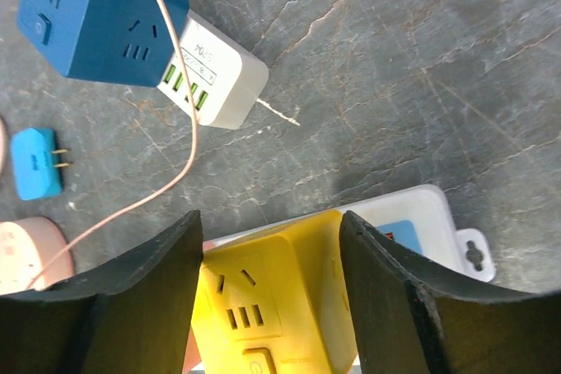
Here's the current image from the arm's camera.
Operator: Moving straight at a fixed speed, which of the white adapter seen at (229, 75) or the blue plug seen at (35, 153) would take the camera fewer seconds to touch?
Robot: the white adapter
Operator: To put the blue plug on the opposite side of the white adapter in the camera's view, should it be moved right or left?
Robot: right
Operator: Which direction, left or right as seen in the image, should the blue plug be nudged to get it closer to the white adapter?
Robot: right
Operator: If paint floods the photo upward from the bottom, does the blue plug stay clear of it longer than the white adapter?
Robot: no
